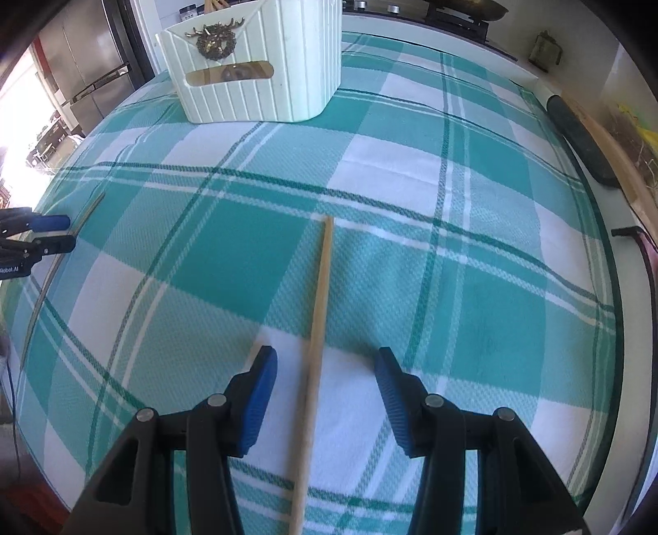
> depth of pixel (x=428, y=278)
About 139 millimeters
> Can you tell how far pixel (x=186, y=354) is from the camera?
About 124 millimeters
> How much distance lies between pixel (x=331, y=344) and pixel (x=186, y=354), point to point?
About 82 millimeters
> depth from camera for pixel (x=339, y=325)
About 130 millimeters
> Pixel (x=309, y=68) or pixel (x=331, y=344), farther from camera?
Pixel (x=309, y=68)
